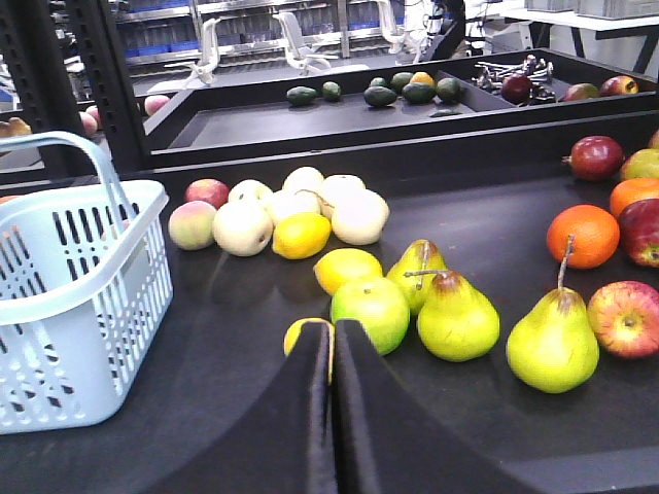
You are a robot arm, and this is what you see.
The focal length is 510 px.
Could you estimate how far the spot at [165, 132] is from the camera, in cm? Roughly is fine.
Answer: 133 cm.
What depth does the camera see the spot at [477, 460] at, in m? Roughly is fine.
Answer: 0.07 m.
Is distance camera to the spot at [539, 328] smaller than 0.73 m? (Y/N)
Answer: Y.
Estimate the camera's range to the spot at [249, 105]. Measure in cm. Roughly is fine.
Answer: 171 cm.
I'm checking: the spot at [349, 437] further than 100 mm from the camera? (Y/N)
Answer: N.
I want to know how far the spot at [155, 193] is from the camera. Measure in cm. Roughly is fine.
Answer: 58 cm.
